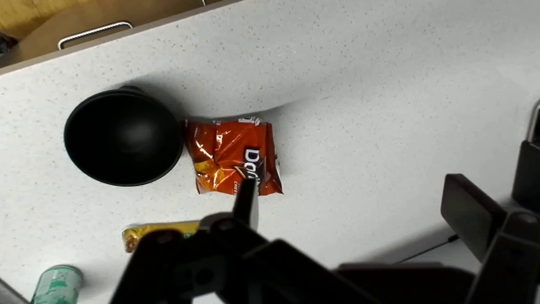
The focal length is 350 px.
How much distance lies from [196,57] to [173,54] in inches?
1.07

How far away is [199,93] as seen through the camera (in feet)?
1.497

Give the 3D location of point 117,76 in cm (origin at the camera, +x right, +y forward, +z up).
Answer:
(-18.2, 42.2, 9.0)

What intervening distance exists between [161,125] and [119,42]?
0.344 feet

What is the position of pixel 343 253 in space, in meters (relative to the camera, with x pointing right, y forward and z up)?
(0.154, 0.720, -0.214)

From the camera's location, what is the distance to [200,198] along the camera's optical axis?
21.73 inches

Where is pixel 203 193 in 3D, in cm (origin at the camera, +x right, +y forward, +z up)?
(-10.3, 54.7, -6.5)

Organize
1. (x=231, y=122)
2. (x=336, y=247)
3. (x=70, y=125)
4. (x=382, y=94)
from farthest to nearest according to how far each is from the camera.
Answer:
1. (x=336, y=247)
2. (x=382, y=94)
3. (x=231, y=122)
4. (x=70, y=125)

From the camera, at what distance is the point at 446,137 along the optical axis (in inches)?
23.84

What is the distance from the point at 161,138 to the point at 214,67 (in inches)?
4.47

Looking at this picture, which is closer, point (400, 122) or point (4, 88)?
point (4, 88)

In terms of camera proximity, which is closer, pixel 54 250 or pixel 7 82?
pixel 7 82

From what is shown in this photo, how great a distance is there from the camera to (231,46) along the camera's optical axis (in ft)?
1.422

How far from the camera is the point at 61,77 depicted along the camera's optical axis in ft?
1.346

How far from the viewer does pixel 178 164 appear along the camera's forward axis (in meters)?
0.508

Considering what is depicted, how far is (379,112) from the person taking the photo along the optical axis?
21.29 inches

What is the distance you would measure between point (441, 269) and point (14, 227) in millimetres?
581

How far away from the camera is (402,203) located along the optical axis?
0.676m

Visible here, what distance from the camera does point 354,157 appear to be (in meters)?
0.581

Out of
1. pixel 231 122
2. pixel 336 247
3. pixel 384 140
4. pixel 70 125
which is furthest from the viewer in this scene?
pixel 336 247

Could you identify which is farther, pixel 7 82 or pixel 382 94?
pixel 382 94

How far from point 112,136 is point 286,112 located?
0.230 metres

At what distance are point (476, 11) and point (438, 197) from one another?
362 mm
